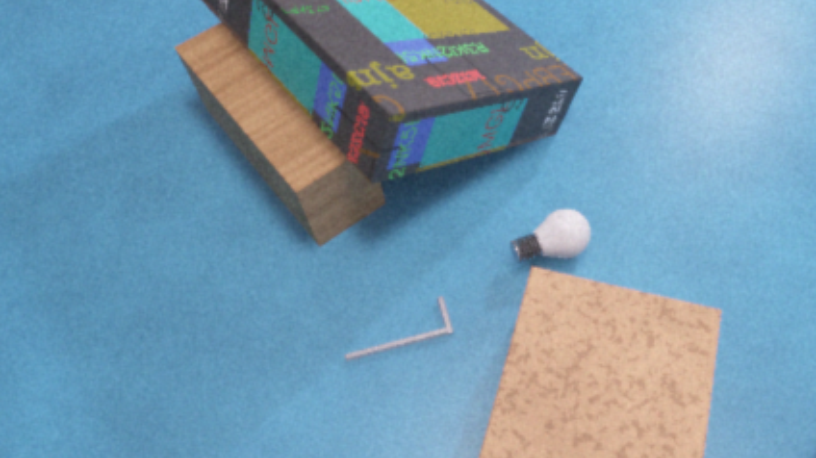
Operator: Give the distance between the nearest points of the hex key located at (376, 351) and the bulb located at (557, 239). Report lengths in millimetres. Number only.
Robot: 38
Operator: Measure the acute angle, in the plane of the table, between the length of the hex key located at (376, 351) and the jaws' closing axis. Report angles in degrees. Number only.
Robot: 15
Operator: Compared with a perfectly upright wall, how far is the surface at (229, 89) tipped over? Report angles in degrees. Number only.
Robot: 90
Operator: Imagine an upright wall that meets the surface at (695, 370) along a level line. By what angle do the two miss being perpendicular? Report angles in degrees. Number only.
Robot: 0
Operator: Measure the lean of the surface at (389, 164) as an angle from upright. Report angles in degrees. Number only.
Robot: 0
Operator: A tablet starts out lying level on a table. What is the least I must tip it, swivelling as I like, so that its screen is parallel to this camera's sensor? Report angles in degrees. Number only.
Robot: 33
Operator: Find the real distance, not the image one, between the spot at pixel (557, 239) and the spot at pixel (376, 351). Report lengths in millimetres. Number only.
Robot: 97
